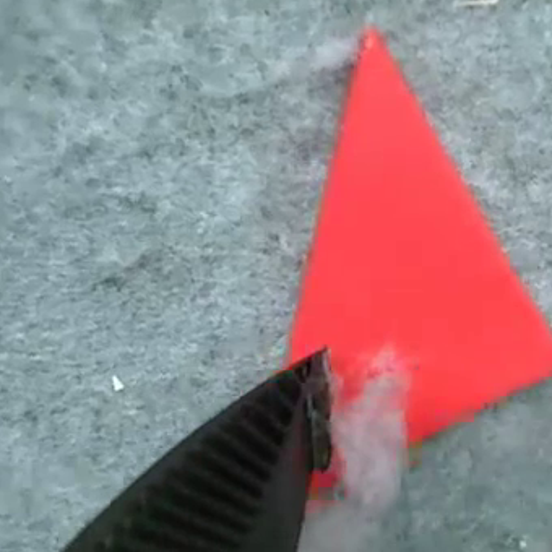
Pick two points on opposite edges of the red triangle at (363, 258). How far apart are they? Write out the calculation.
True size ≈ 3.3 cm
Opposite edges: (300, 295), (472, 195)
Apparent size = √((472 − 300)² + (295 − 195)²) = 199 px
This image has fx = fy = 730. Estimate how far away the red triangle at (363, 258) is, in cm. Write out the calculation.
Distance from the camera = focal length × true size / apparent size = 730 × 3.3 / 199 = 12.1 cm
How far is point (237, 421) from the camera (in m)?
0.106
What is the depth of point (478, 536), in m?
0.162
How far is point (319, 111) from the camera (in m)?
0.113
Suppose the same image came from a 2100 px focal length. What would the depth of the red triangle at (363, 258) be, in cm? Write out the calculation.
Distance from the camera = focal length × true size / apparent size = 2100 × 3.3 / 199 = 34.8 cm
